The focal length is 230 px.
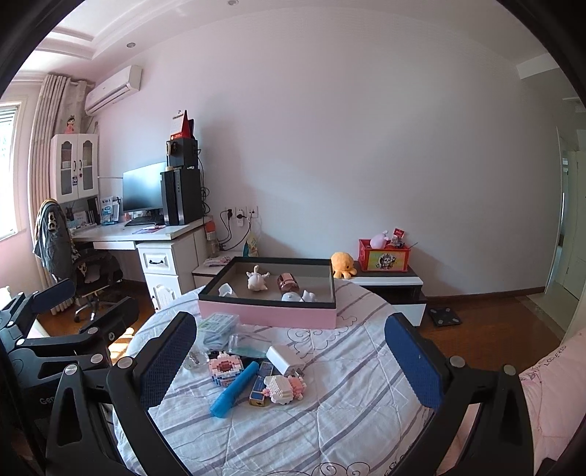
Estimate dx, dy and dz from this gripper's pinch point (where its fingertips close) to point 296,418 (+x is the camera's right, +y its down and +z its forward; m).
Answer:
(0.009, 0.175, 0.099)

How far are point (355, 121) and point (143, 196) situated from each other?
170.5 centimetres

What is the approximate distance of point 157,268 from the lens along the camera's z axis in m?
1.223

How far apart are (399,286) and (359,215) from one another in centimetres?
56.6

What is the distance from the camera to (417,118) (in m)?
1.253

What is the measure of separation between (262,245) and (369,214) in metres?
0.808

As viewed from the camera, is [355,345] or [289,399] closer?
[289,399]

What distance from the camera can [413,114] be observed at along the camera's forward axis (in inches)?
49.16

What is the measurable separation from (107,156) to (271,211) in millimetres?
1886

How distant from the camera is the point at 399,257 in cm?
136.0

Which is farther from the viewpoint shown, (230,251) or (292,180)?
(230,251)

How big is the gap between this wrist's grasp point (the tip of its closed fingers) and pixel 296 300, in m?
0.322

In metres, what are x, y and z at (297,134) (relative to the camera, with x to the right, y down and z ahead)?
(0.058, -0.803, 1.413)

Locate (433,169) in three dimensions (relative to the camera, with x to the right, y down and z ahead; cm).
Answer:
(107.3, -60.4, 134.3)

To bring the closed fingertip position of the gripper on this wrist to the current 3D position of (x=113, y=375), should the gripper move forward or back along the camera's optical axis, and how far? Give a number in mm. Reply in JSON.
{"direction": "back", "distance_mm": 77}

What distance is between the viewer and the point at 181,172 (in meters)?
1.259

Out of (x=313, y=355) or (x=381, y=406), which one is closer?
(x=381, y=406)

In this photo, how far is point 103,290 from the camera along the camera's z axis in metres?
1.551

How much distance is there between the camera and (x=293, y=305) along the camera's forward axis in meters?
0.411

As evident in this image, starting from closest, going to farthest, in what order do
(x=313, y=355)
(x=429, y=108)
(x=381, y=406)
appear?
(x=381, y=406), (x=313, y=355), (x=429, y=108)

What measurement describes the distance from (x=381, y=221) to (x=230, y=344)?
56.89 inches

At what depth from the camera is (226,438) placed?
0.192 m

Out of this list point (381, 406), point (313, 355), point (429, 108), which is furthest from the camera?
point (429, 108)

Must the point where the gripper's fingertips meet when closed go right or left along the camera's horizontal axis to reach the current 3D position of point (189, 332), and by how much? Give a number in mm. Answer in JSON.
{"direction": "left", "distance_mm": 50}

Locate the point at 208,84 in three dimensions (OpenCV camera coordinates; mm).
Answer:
(-633, -1319, 1352)

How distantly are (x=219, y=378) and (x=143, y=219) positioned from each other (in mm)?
1741

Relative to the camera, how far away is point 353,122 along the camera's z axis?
134.0 cm
